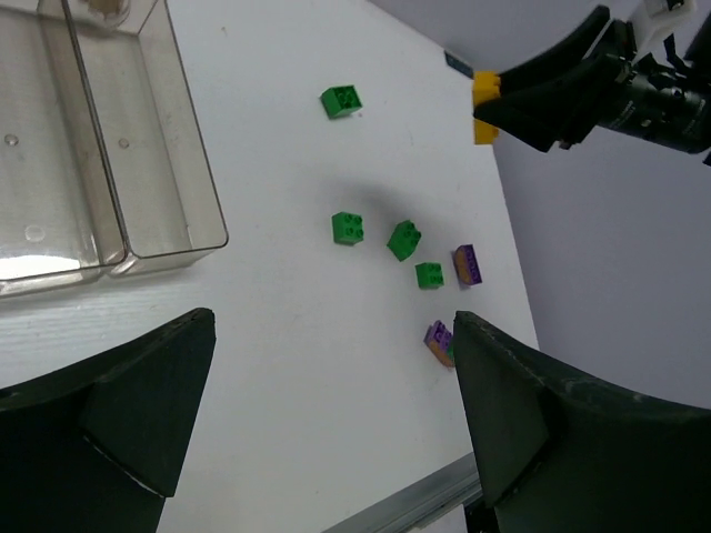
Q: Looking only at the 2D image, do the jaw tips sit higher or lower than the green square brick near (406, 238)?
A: Lower.
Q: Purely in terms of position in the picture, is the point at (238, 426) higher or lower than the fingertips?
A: Lower.
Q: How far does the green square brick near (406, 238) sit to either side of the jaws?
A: 81 mm to the right.
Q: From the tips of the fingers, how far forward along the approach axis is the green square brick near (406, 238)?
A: 320 mm.
